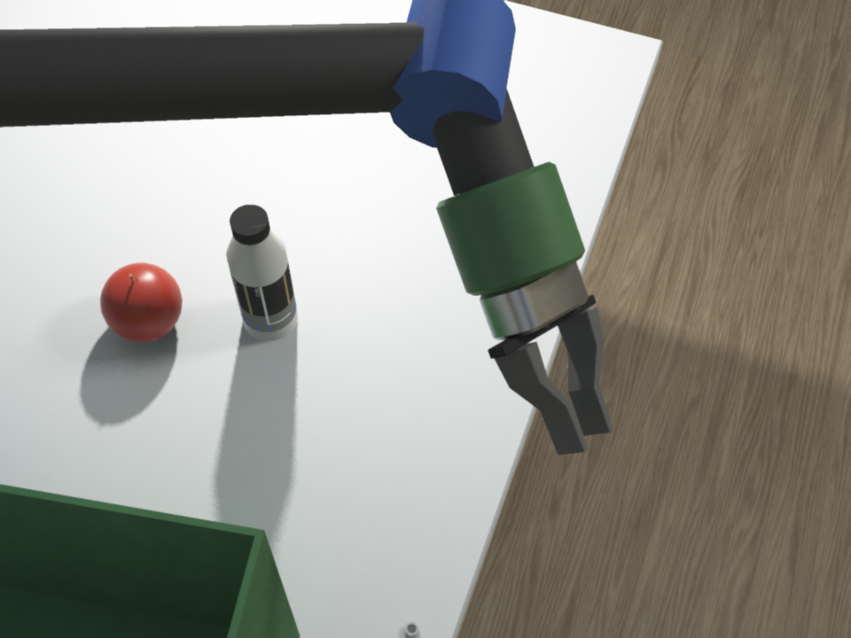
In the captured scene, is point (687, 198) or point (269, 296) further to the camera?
point (687, 198)

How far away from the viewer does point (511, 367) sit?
628 millimetres

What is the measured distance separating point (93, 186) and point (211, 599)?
0.46 m

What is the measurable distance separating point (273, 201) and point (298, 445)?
10.01 inches

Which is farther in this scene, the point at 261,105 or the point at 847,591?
the point at 847,591

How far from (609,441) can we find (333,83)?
113.2 cm

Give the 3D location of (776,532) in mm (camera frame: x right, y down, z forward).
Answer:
(498, 303, 1563)

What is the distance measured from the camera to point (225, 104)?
590 millimetres

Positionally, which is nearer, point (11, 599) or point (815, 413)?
point (11, 599)

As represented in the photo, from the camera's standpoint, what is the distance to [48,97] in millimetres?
564

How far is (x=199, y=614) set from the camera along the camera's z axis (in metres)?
0.81

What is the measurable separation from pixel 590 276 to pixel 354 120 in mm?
789

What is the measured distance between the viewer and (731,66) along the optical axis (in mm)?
2034

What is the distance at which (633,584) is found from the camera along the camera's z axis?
152.4cm

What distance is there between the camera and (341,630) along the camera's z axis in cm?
82.7

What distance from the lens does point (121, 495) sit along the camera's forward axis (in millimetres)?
883

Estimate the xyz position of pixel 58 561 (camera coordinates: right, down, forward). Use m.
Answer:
(-0.251, 0.166, 0.754)
